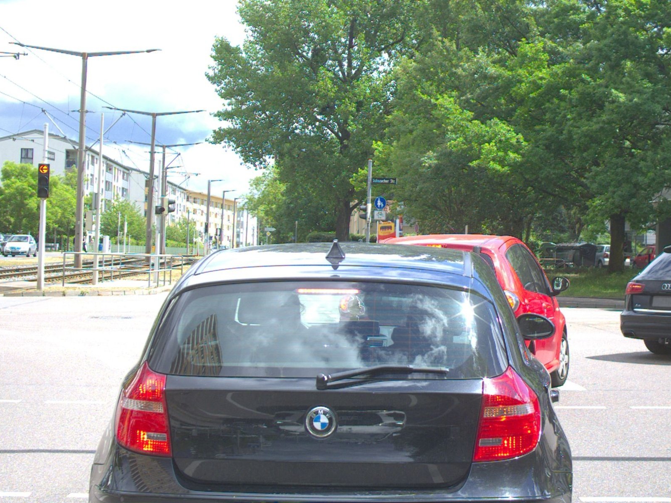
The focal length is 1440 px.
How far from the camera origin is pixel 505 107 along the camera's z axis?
5453cm

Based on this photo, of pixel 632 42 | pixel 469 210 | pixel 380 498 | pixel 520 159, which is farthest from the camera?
pixel 469 210

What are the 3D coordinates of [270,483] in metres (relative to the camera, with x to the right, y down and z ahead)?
(-0.20, 0.73, 4.54)

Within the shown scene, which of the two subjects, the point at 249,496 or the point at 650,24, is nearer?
the point at 249,496

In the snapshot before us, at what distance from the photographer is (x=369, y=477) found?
14.8ft

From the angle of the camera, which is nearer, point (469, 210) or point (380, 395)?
point (380, 395)

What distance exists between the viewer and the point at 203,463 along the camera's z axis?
4.65m

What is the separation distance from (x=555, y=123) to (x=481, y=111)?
5383mm

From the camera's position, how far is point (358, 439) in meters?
4.52

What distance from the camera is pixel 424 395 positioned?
14.8 feet

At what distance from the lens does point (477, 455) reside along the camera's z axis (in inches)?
181

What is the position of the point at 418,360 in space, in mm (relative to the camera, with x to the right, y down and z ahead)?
(298, 390, 5172)

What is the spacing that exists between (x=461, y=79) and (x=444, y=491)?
4855cm

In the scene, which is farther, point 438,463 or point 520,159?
point 520,159

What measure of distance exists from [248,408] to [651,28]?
37.0 metres

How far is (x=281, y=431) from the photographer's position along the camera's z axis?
4.53 metres

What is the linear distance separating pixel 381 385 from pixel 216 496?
621 millimetres

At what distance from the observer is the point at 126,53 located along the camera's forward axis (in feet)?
209

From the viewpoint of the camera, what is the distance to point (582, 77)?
45.5 metres

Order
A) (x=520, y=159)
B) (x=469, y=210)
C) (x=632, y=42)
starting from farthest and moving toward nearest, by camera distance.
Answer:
(x=469, y=210), (x=520, y=159), (x=632, y=42)

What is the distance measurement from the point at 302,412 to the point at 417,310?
0.68 m

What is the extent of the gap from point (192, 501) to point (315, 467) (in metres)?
0.41

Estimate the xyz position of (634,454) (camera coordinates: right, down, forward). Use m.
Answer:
(2.01, 1.36, 9.68)
